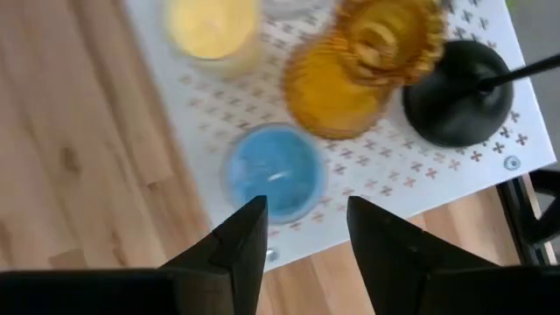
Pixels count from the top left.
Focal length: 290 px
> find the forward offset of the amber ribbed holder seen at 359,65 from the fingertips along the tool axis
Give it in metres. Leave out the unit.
0.013
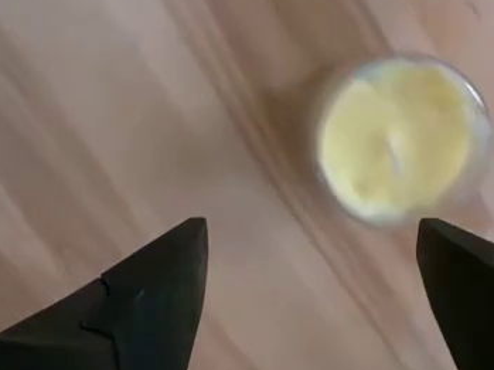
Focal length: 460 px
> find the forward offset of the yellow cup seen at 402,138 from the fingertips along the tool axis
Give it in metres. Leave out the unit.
0.038
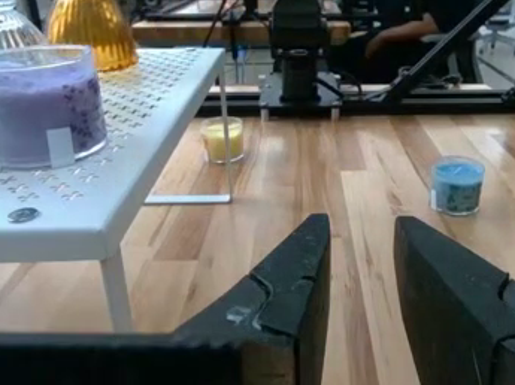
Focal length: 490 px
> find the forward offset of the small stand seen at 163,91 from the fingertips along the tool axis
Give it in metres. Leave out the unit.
0.210
